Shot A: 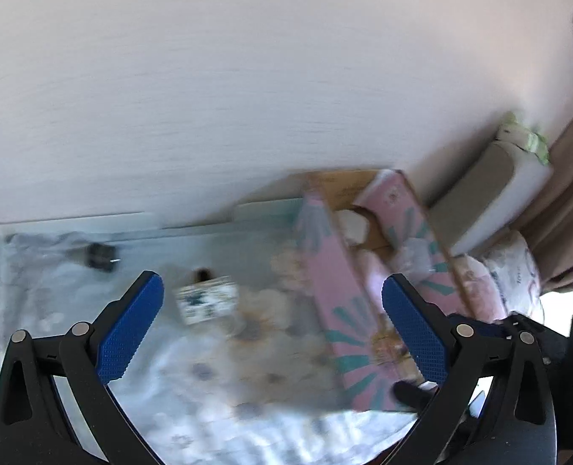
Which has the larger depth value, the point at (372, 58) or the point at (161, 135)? the point at (161, 135)
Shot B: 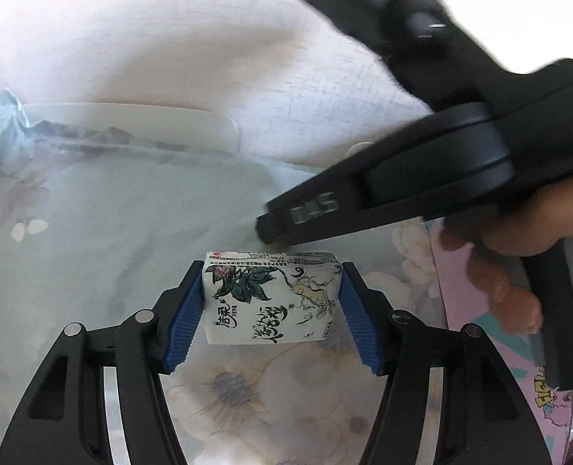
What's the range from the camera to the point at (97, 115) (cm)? 20.3 centimetres
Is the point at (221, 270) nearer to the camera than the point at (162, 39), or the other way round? the point at (221, 270)
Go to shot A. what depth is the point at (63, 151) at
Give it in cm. 18.7 centimetres
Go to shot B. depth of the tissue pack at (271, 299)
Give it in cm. 10.7 centimetres
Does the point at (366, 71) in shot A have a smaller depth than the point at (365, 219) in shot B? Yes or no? no
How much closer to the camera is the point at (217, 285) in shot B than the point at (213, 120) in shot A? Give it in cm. 10.3 centimetres
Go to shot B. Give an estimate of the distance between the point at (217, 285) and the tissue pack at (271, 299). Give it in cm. 2.3 centimetres
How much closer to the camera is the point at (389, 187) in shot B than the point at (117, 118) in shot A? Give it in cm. 11.6 centimetres
